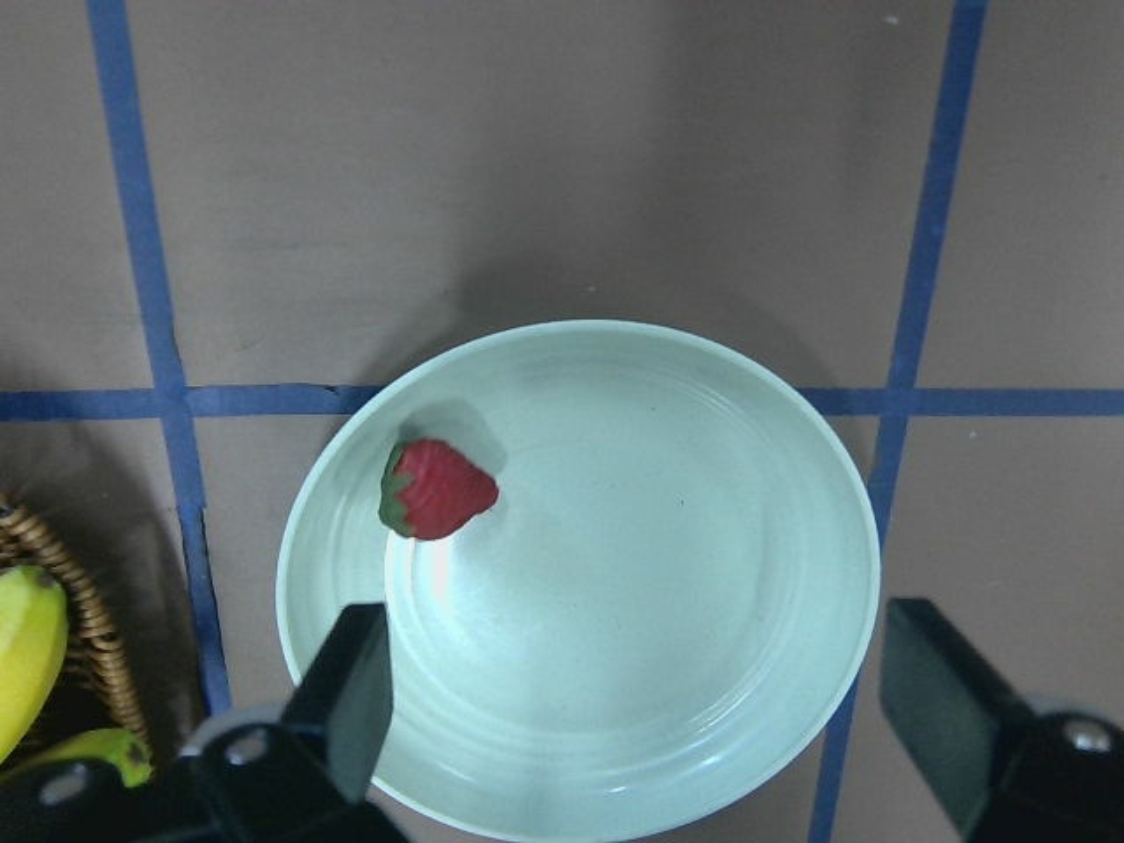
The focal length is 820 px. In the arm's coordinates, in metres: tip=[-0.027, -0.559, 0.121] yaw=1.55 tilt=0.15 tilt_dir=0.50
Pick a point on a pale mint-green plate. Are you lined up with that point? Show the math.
Pale mint-green plate: pixel (634, 636)
Spot straight below the gripper: (593, 424)
Gap right in the image ≈ 0.015 m
Gap up in the image ≈ -0.083 m
Image right, in the arm's axes = (cos(yaw), sin(yaw)) = (cos(1.55), sin(1.55)) = (0.021, 1.000)
Image up, in the arm's axes = (-sin(yaw), cos(yaw)) = (-1.000, 0.021)
Move = gap right × image right + gap up × image up = 0.015 × (0.021, 1.000) + (-0.083) × (-1.000, 0.021) = (0.083, 0.013) m
New position = tip + move = (-0.027, -0.559) + (0.083, 0.013) = (0.056, -0.546) m
Distance to move = √(0.083² + 0.013²) = 0.084 m
Lined up (within 0.02 m)? 0.084 ≥ 0.02, so no
